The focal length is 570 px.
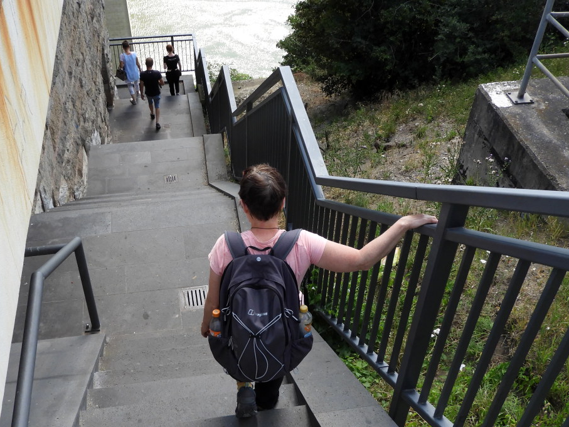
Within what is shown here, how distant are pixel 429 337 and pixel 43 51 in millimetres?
2963

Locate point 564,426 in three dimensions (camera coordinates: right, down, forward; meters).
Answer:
(0.68, 0.52, 1.43)

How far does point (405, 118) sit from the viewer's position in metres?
7.80

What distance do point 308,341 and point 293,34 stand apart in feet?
34.3

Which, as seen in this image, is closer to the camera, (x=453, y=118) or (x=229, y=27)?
(x=453, y=118)

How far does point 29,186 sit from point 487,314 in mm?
2665

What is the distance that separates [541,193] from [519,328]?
7.02 feet

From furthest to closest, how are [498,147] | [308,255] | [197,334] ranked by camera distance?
1. [498,147]
2. [197,334]
3. [308,255]

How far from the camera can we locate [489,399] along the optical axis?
9.30ft

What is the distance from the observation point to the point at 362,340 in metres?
2.85

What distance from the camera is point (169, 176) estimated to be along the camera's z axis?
8234 mm

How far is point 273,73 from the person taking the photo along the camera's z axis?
416 cm

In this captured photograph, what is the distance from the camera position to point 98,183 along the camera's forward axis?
8.44 meters

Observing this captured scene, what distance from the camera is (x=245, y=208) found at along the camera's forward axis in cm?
222

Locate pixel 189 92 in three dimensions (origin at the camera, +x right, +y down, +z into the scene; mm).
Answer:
(-2484, -3145, 14944)

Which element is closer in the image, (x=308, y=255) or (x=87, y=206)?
(x=308, y=255)

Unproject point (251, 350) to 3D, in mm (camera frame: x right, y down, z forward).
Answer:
(-119, 493, 2057)

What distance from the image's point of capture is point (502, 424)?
8.94ft

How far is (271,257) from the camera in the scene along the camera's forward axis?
2105 mm

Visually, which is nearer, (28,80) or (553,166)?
(28,80)

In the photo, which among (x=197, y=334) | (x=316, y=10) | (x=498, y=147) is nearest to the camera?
(x=197, y=334)

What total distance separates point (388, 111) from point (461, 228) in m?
6.78

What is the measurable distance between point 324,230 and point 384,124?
4.65 m
